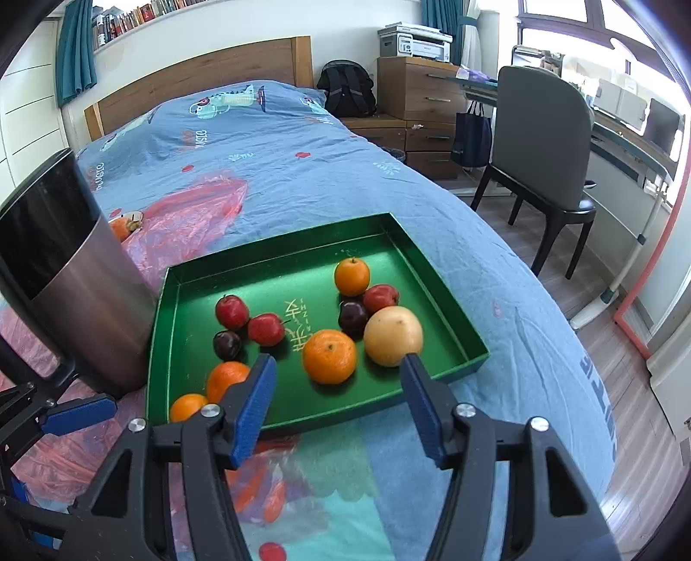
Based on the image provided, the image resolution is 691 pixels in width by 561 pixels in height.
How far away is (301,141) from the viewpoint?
728 millimetres

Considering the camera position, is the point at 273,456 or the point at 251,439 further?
the point at 273,456

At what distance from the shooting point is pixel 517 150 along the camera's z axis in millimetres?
691

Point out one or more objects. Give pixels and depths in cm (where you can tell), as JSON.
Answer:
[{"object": "bin", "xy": [82, 302]}, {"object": "tray", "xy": [441, 298], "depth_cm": 25.4}, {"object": "pale fruit", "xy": [393, 335], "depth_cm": 20.6}]

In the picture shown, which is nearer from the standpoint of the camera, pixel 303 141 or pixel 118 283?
pixel 118 283

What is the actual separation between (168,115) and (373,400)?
133.5 cm

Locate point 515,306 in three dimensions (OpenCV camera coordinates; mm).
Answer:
(193, 18, 242)

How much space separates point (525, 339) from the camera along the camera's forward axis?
0.704ft

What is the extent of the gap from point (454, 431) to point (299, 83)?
1.789 meters

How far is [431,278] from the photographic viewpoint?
0.266 meters

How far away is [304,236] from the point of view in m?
0.323

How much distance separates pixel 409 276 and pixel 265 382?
0.227 meters

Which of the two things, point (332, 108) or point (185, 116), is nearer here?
point (185, 116)

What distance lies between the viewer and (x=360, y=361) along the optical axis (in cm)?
22.9

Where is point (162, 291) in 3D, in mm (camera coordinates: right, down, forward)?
(-204, 2, 262)

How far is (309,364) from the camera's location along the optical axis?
204 mm

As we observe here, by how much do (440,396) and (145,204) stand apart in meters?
0.712

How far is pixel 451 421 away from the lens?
0.069m
